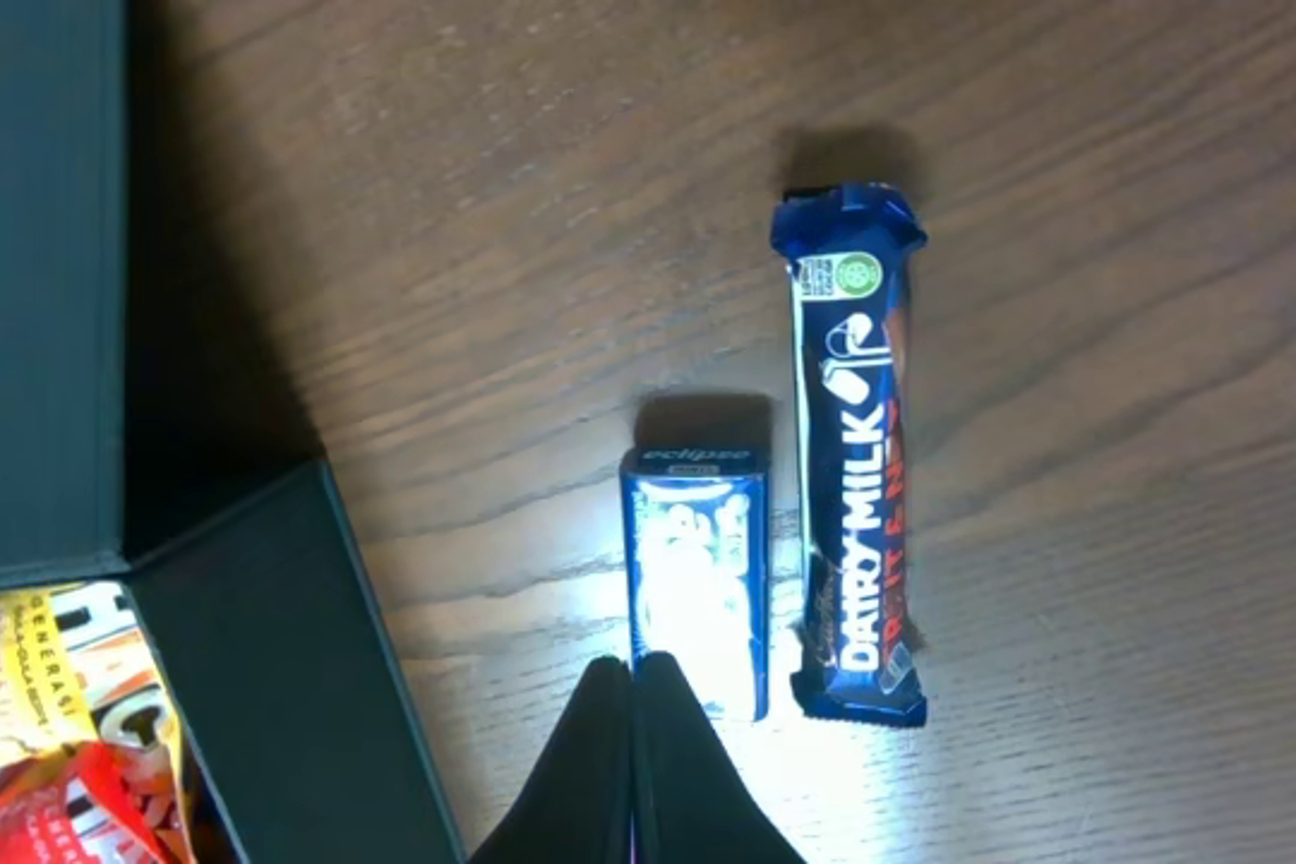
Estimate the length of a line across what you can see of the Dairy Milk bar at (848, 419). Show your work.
True span ≈ 14.1 cm
Edges: (848, 183), (850, 718)
Apparent span = √((850 - 848)² + (718 - 183)²) = 535 px
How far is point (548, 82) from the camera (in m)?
0.20
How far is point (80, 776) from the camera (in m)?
0.21
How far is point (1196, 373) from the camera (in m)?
0.19
